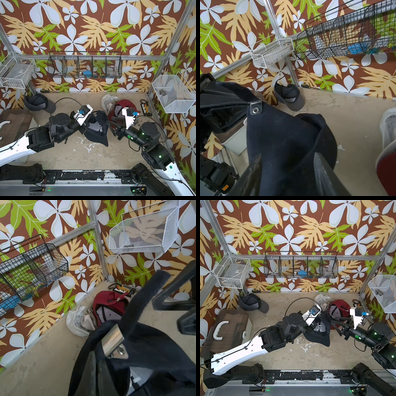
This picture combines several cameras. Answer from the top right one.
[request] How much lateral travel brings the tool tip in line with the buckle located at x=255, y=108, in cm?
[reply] Roughly 4.2 cm to the left.
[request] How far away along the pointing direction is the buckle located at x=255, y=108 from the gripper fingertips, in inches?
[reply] Around 2.4 in forward.
